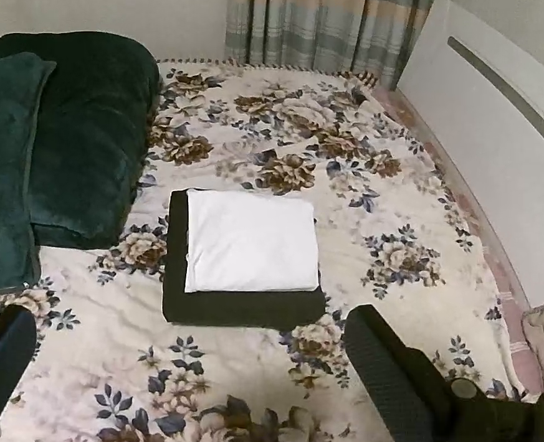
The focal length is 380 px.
Operator: The surface at (260, 87) — depth? Roughly is fine.
Robot: roughly 1.3 metres
Operator: How far back from the lens is the surface at (230, 91)? Roughly is fine.
Robot: roughly 1.3 metres
Operator: What depth does the camera see the surface at (187, 425) at? Roughly is fine.
Robot: roughly 0.6 metres
Operator: Let me know the depth of the surface at (102, 180). Roughly is fine.
Robot: roughly 0.8 metres
Operator: How much further from the lens than the surface at (482, 249) is the surface at (256, 14)? Roughly is fine.
Robot: roughly 0.5 metres
Operator: Find the distance between the surface at (194, 37) and the camera. Roughly is fine.
Robot: roughly 1.5 metres
